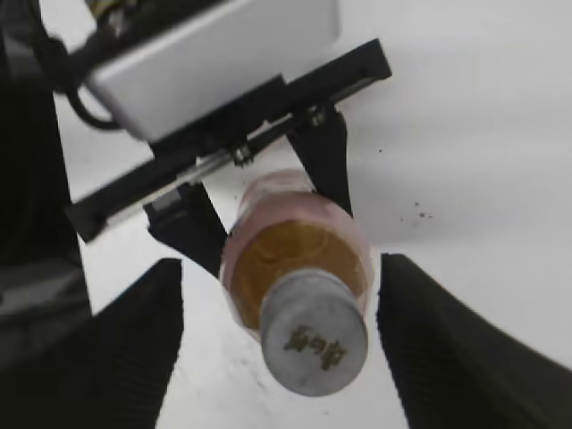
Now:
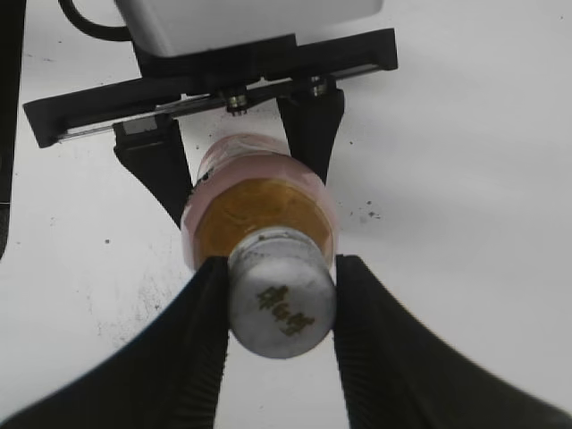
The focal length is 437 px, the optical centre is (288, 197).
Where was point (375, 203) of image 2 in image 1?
[423, 203]
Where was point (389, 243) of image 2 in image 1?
[449, 238]
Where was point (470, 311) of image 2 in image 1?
[559, 284]
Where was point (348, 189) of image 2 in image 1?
[391, 197]
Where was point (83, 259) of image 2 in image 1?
hidden
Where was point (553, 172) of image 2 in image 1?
out of view
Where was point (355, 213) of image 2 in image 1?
[405, 218]
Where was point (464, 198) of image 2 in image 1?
[514, 172]
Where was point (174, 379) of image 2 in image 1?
on the gripper
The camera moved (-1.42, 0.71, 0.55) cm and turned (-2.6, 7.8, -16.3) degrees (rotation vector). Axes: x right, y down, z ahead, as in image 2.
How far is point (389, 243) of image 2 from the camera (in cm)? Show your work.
Match in image 1: (449, 238)
Lens distortion: small
With the camera's turn undone = (449, 238) rotated by (2.6, -7.8, 16.3) degrees = (370, 251)
Shift in x = 370 - 389 = -19 px
Pixels from centre = 370 - 288 = 82 px
Depth = (focal length * move right - pixels from centre * move ahead) / shift = (437 * (-1.42) - 82 * 0.55) / (-19) = (-620.54 - 45.1) / (-19) = -665.64 / (-19) = 35.0 cm
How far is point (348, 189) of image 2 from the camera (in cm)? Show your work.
Match in image 1: (391, 197)
Lens distortion: small
With the camera's turn undone = (391, 197) rotated by (2.6, -7.8, 16.3) degrees = (329, 198)
Shift in x = 329 - 348 = -19 px
Pixels from centre = 329 - 288 = 41 px
Depth = (focal length * move right - pixels from centre * move ahead) / shift = (437 * (-1.42) - 41 * 0.55) / (-19) = (-620.54 - 22.55) / (-19) = -643.09 / (-19) = 33.8 cm
